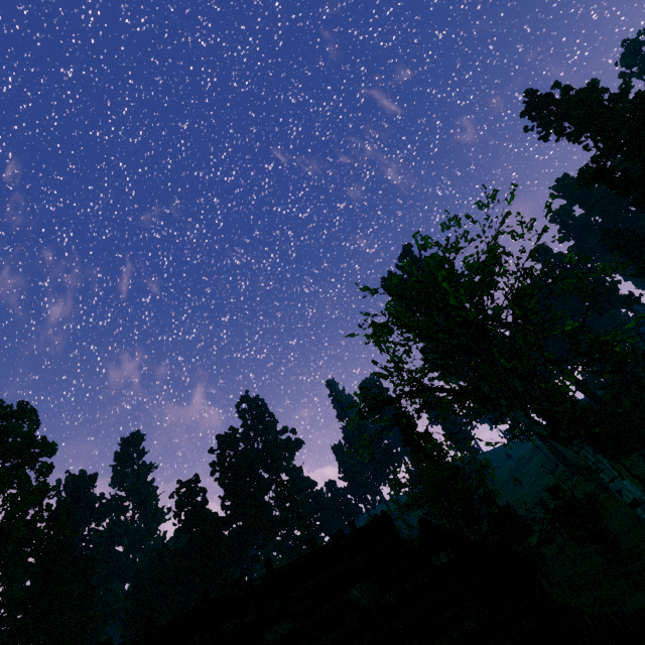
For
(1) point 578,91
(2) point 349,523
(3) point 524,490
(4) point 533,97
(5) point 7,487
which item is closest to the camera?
(2) point 349,523

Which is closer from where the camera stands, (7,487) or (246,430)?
(7,487)

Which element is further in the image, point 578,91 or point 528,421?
point 578,91

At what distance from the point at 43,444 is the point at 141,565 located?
128 feet

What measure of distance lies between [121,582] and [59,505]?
39.1 metres

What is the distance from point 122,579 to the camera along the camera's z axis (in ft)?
246

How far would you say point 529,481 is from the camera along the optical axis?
7938 centimetres

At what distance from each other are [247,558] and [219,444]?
2298 cm

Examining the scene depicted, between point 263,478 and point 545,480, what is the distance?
62.7 metres

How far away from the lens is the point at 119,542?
78.9 m

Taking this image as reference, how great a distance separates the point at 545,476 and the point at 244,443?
227ft

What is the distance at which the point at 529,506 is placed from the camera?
6050 cm

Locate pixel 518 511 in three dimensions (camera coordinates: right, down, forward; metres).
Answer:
(38.24, 36.86, 62.91)

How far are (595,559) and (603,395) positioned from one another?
159ft

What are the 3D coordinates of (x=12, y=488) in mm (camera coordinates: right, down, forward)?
(-46635, 24948, 48531)

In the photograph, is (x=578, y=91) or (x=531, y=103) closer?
(x=578, y=91)

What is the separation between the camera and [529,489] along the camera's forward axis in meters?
75.9

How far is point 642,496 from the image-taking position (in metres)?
9.91

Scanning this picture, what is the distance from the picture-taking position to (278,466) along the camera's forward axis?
72.4 metres

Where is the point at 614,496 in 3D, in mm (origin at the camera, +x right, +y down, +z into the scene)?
(40965, 24409, 45281)

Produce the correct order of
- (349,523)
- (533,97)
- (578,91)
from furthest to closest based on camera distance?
1. (533,97)
2. (578,91)
3. (349,523)

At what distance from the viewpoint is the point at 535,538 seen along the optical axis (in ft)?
172

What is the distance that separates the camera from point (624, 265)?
1389 centimetres
